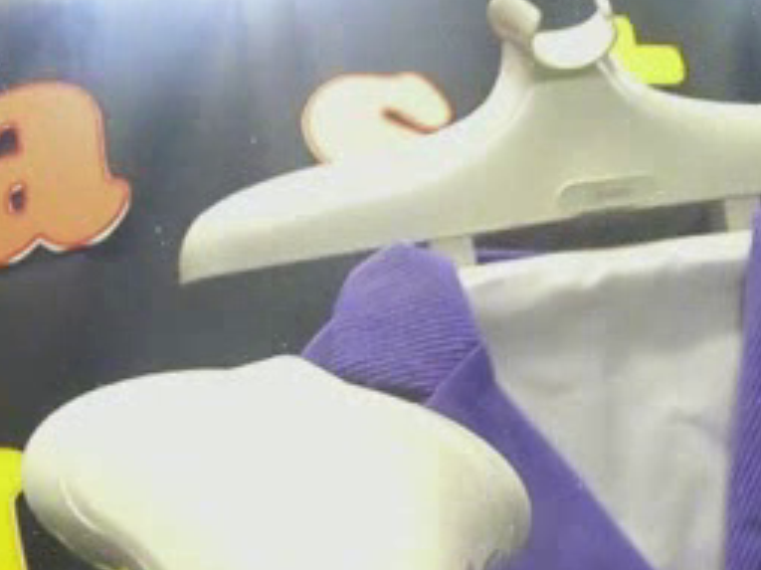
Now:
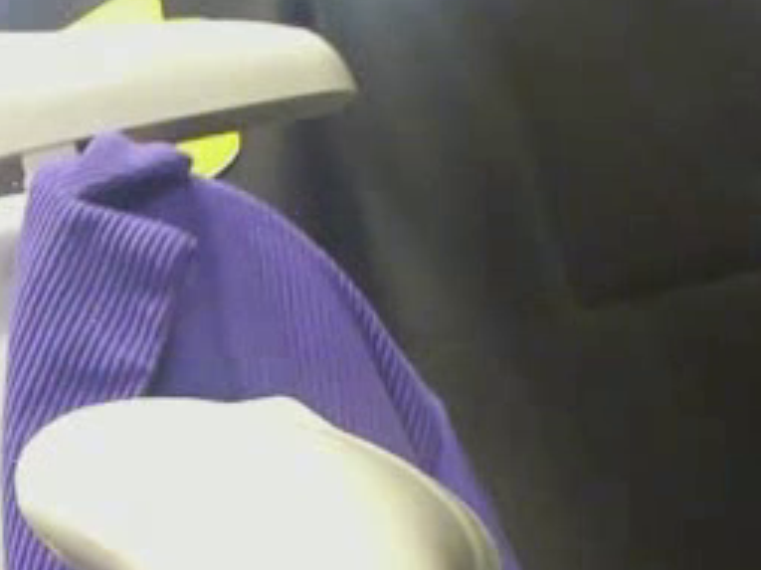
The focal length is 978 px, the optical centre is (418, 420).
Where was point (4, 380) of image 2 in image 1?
[738, 368]
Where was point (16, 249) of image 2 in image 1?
[746, 273]
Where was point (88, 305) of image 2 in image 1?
out of view
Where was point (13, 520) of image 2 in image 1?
[745, 467]
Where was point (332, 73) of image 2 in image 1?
out of view
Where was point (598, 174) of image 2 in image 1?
out of view
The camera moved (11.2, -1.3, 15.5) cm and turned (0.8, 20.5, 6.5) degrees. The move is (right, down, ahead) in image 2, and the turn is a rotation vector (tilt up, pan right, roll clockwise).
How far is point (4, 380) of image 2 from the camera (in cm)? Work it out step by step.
Same point in image 1: (738, 368)
Lens distortion: too large to triangulate
Estimated depth ~ 29.2 cm
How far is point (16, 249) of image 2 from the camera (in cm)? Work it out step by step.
Same point in image 1: (746, 273)
Lens distortion: too large to triangulate
Estimated depth ~ 29.9 cm
